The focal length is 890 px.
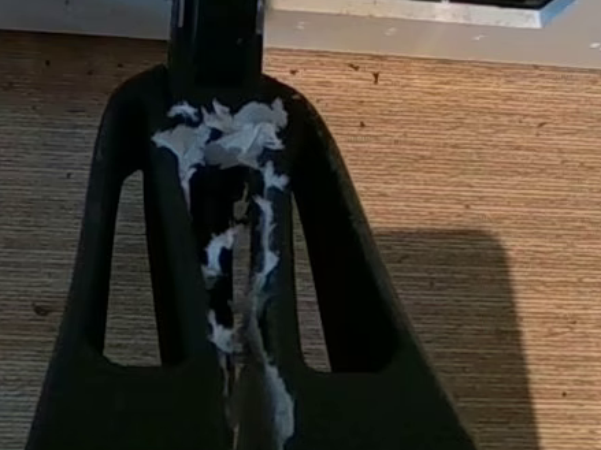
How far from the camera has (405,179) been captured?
146mm

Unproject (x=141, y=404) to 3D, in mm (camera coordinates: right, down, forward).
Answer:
(-15, 16, 82)

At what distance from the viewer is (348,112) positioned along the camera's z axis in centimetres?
14.6

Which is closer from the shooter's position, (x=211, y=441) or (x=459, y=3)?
(x=211, y=441)

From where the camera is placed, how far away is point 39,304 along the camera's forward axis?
0.419ft

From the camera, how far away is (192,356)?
8.7 centimetres

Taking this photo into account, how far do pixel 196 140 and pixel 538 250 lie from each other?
0.07 m

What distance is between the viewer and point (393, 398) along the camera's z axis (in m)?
0.09

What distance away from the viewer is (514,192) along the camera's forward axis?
0.15 metres

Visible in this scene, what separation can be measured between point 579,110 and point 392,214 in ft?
0.12

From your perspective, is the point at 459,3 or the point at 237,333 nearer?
the point at 237,333

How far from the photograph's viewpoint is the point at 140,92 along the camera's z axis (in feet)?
0.35

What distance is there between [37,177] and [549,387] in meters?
0.08

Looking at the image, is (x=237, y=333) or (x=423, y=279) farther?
(x=423, y=279)

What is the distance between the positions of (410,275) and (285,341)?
56mm

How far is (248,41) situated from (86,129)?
3.7 centimetres

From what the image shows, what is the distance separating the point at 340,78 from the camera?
0.483 feet

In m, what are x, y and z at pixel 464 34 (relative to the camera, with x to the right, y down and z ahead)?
(0.024, -0.029, 0.140)

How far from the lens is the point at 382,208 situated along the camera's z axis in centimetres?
14.4

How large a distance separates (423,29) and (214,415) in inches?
3.03

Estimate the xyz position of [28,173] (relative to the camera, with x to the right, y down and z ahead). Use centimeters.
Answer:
(-4.1, -0.8, 13.1)
